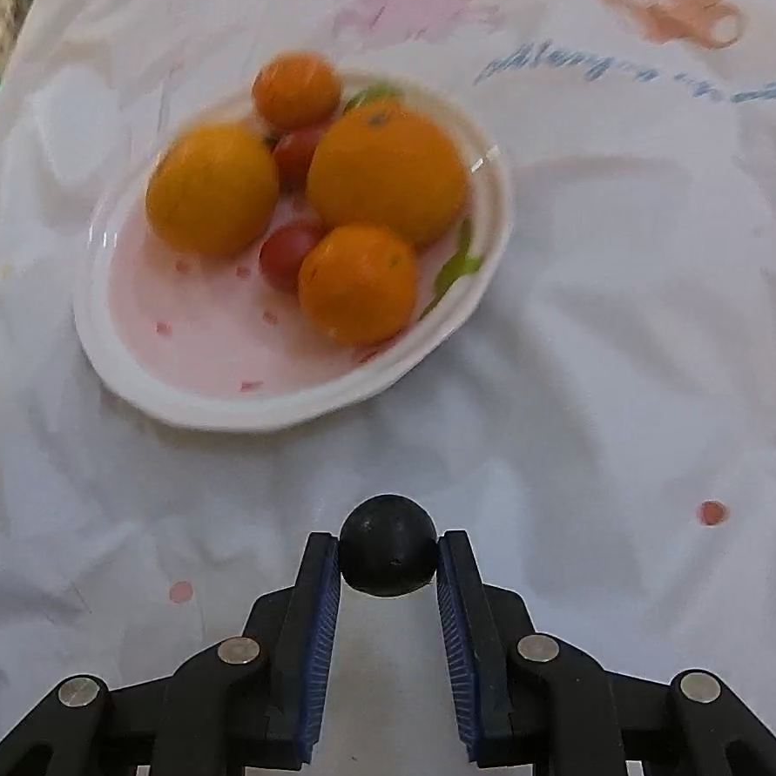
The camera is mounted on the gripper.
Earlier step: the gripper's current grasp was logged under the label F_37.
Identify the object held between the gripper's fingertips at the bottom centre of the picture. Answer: It is a smooth, round black ball-like object.
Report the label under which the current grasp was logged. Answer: F_37
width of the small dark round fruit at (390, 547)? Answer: 23 mm
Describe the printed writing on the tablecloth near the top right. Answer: blue cursive-style lettering
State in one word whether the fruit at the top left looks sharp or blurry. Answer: Blurry
